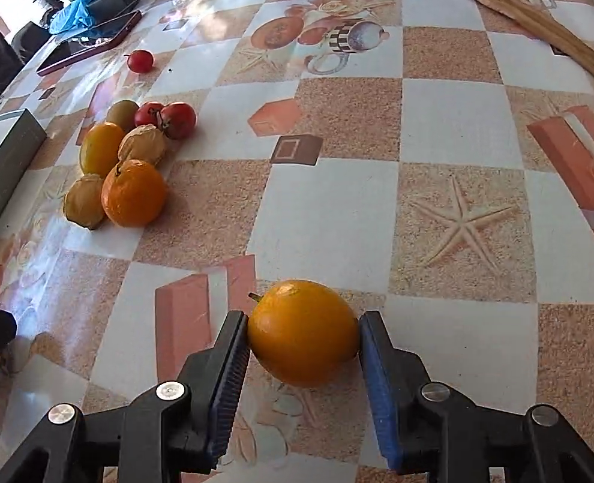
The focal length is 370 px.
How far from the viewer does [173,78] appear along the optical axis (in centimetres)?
25.5

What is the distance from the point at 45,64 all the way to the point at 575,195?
57.1 centimetres

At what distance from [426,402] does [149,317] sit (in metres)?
0.129

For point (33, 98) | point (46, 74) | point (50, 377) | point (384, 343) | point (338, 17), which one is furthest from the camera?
point (46, 74)

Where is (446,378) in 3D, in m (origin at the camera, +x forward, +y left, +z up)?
(0.118, -0.053, -0.049)

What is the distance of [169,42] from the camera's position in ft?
0.960

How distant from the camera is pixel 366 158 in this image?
0.173 m

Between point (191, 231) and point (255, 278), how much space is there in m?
0.045

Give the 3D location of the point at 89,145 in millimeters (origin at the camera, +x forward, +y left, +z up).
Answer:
(192, 125, 56)

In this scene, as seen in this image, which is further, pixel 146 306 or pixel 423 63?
pixel 423 63

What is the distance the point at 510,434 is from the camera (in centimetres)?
6.3

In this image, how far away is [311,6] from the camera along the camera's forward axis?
0.267 meters

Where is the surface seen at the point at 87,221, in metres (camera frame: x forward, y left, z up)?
(0.185, 0.118, 0.010)

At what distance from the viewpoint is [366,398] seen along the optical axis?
0.401 feet

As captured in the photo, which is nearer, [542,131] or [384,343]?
[384,343]

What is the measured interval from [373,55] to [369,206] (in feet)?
0.383

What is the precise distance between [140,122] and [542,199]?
0.741 ft

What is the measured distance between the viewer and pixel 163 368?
14.5cm

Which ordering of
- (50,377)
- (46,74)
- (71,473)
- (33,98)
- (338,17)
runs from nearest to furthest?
(71,473) → (50,377) → (338,17) → (33,98) → (46,74)

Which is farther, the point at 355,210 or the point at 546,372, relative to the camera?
the point at 355,210

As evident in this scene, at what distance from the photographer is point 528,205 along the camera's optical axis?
0.460ft

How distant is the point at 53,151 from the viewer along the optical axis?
0.840ft
